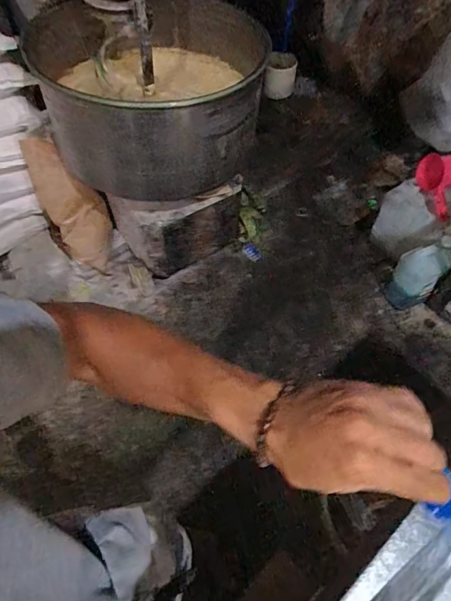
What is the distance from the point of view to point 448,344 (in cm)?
163.6

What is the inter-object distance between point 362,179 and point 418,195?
697 mm

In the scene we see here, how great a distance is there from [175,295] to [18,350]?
147.1 centimetres

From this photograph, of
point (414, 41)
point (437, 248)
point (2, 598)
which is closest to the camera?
point (2, 598)

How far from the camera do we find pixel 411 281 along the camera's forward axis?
5.170ft

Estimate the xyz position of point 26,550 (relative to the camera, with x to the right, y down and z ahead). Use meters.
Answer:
(-0.132, 0.165, 0.298)

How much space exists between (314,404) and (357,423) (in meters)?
0.04

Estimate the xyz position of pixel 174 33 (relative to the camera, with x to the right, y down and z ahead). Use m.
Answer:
(-0.190, -1.009, 1.497)

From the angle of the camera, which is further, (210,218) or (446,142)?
(446,142)

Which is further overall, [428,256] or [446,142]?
[446,142]

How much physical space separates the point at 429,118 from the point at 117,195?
1.31m

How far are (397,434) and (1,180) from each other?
169.2 cm

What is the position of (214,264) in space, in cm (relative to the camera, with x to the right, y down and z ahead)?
(-4.5, -17.0, 185.5)

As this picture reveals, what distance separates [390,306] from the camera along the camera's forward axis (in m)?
1.69

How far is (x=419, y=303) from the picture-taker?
163.7cm

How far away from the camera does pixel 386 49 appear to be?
6.727 feet

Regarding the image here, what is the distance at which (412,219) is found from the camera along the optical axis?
1.61 meters

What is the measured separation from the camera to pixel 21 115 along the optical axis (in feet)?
4.55

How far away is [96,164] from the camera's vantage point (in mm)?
1354

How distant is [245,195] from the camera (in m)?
1.96

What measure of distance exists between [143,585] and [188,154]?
104.9cm

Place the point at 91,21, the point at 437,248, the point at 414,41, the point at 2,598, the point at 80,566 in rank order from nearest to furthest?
1. the point at 2,598
2. the point at 80,566
3. the point at 91,21
4. the point at 437,248
5. the point at 414,41

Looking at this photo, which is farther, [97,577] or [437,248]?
[437,248]
